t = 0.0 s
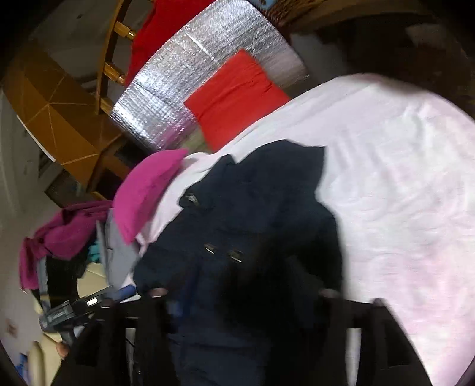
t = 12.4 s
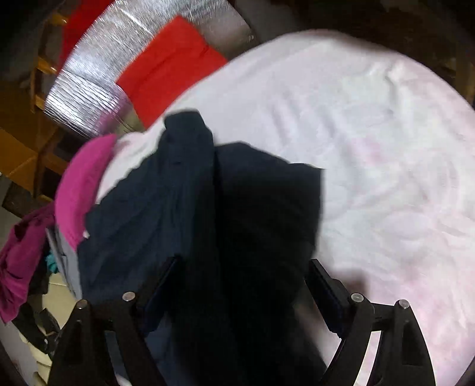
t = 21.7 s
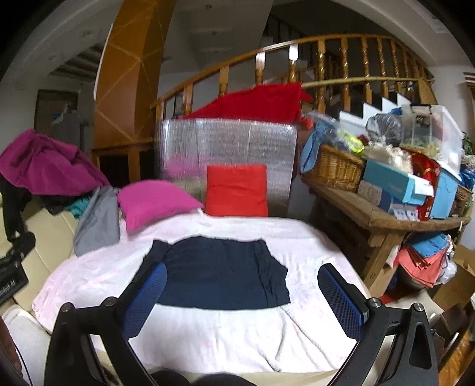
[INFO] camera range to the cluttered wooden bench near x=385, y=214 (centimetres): 57.1
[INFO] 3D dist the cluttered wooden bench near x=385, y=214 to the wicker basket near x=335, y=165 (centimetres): 35.4
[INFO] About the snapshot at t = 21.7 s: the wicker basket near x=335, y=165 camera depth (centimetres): 80.6
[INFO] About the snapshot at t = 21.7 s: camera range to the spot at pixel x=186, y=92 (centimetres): 105.6
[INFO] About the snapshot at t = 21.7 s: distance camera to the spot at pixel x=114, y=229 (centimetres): 72.2
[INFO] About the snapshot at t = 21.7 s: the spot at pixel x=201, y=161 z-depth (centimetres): 120.0
